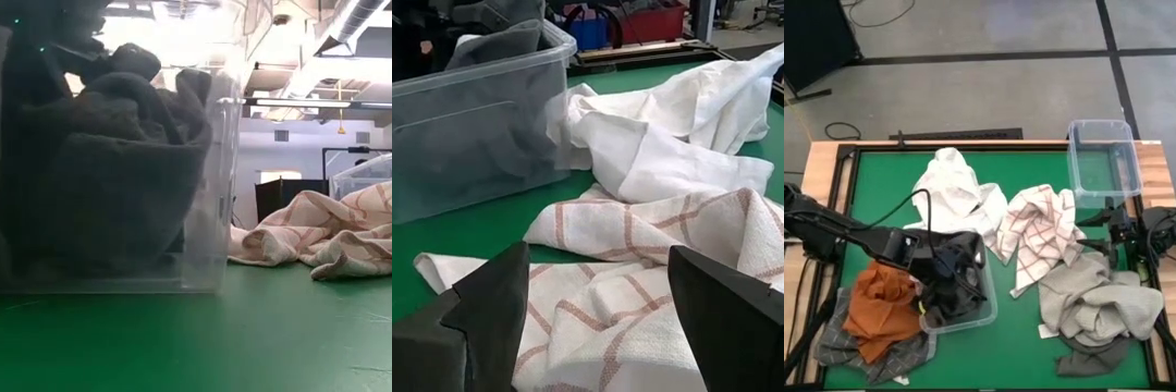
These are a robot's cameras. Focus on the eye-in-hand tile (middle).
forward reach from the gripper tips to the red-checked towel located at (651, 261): 0.152 m.
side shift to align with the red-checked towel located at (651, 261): Right by 0.061 m.
